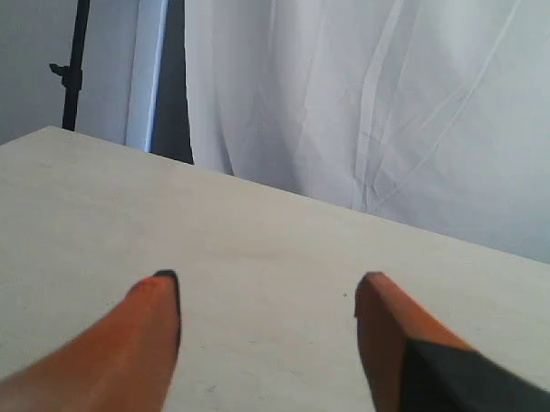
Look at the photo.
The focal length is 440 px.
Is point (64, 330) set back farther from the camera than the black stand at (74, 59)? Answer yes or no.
no
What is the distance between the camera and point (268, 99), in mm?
approx. 750 mm
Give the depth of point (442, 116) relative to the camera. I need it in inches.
approx. 27.9 in
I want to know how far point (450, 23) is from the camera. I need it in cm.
approx. 65.5 cm
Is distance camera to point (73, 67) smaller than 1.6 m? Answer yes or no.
yes
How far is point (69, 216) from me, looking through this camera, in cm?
approx. 46.5 cm
